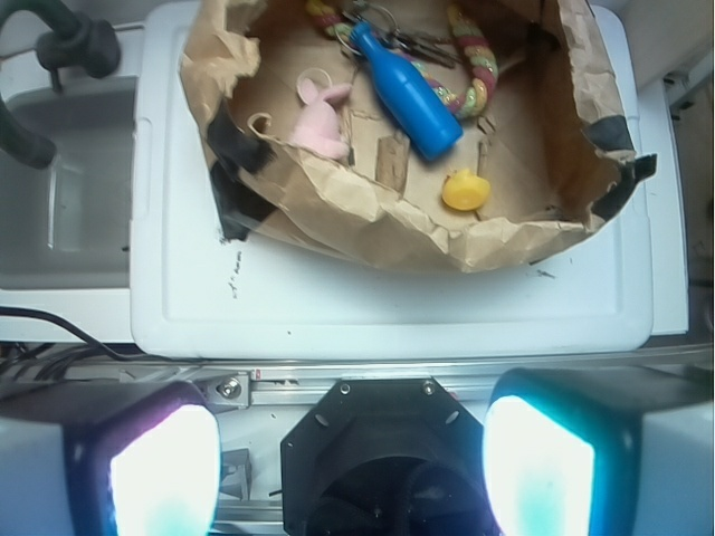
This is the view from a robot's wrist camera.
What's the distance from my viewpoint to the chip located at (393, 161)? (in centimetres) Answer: Depth: 27.6 cm.
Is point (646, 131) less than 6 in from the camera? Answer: No.
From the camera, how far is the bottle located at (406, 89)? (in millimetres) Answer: I'd estimate 258 mm.
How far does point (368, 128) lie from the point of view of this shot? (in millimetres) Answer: Roughly 286 mm from the viewpoint.
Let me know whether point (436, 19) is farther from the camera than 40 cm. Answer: No.
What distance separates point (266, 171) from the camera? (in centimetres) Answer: It's about 18.8 cm away.
